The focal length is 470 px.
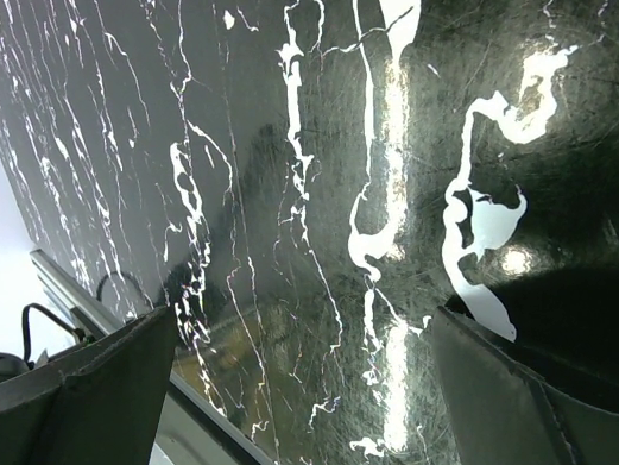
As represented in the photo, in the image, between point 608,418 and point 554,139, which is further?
point 554,139

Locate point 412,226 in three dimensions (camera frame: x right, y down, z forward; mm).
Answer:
(32, -2, 147)

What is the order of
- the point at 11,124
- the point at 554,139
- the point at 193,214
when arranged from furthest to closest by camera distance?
the point at 11,124, the point at 193,214, the point at 554,139

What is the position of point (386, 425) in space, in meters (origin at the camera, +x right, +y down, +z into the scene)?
(0.032, 0.081, 0.191)

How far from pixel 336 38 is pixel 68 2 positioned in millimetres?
226

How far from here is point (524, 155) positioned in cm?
11.4

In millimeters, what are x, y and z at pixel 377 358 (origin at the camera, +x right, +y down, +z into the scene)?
(27, 50, 181)

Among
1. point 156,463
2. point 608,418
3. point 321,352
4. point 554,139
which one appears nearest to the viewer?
point 608,418

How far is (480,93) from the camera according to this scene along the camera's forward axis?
0.384 feet

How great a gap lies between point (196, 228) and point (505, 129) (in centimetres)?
18.4

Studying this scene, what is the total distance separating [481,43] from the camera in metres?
0.113

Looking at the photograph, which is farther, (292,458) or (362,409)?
(292,458)

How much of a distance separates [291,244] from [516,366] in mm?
119

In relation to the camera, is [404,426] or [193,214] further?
[193,214]

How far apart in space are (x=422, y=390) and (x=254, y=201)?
0.106 meters

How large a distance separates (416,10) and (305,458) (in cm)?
23.2

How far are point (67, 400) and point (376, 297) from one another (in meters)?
0.113

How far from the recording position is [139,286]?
375 mm

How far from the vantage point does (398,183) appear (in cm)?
14.5

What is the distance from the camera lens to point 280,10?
158 mm

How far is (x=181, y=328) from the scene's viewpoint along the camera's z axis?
33.7cm

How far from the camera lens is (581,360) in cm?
11.9

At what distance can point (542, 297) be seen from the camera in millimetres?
122
